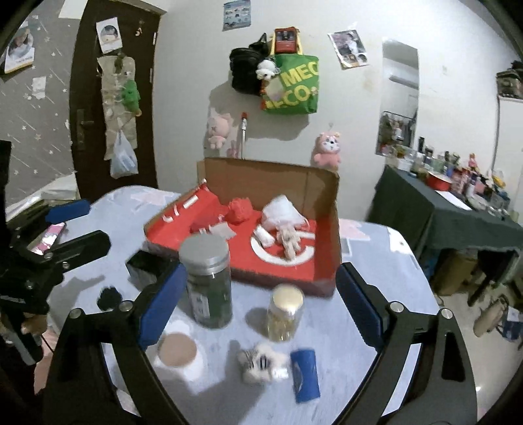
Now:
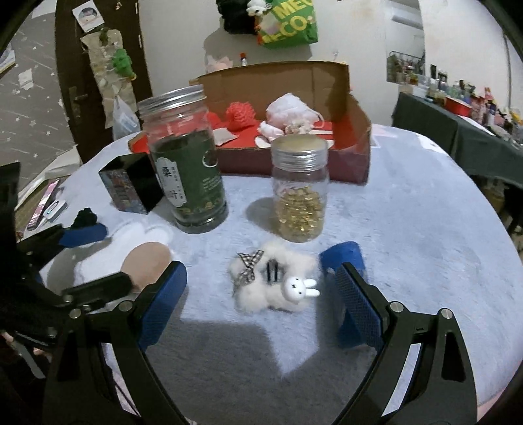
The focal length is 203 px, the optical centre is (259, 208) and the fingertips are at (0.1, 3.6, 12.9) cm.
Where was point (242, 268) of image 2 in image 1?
[246, 359]
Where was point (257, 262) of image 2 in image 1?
[254, 357]
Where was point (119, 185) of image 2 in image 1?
[145, 280]
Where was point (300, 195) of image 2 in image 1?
[284, 325]
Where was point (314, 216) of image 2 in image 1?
[290, 333]
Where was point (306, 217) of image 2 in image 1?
[285, 331]
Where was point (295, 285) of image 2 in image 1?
[276, 372]
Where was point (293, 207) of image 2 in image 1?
[278, 328]
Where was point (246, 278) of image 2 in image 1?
[249, 366]
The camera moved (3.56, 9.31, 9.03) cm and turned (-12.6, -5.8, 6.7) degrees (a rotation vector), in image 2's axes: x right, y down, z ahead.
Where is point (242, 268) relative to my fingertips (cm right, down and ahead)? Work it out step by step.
Match in image 1: (246, 359)
Lens distortion: significant, but it mostly cancels in the depth
With the camera's turn undone = (246, 359) rotated by (12.6, 5.8, -6.7) degrees = (280, 298)
Disparity in x = 280 - 242 = 38 px
Pixels from centre = 280 - 259 = 21 px
Depth = (focal length * move right - pixels from centre * move ahead) / disparity = (203 * 3.56 - 21 * 9.03) / 38 = (722.68 - 189.63) / 38 = 533.05 / 38 = 14.0 cm
Right of the camera = (x - centre x) * depth / focal length = (242 - 259) * 14.0 / 203 = -1.2 cm
Down from the camera = (y - centre y) * depth / focal length = (268 - 208) * 14.0 / 203 = 4.1 cm
From the fingertips = (right, down, depth) - fingertips = (-1.2, 4.1, 14.0) - (0.1, 3.6, 12.9) = (-1.3, 0.5, 1.1) cm
Would the fingertips close on that exact spot? maybe
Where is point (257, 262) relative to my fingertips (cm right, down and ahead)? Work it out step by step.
Match in image 1: (254, 357)
Lens distortion: too large to triangulate
Depth ≈ 13.7 cm
Right of the camera = (x - centre x) * depth / focal length = (257 - 259) * 13.7 / 203 = -0.1 cm
Down from the camera = (y - centre y) * depth / focal length = (262 - 208) * 13.7 / 203 = 3.6 cm
From the fingertips = (right, down, depth) - fingertips = (-0.1, 3.6, 13.7) - (0.1, 3.6, 12.9) = (-0.2, 0.0, 0.8) cm
Would the fingertips close on that exact spot? maybe
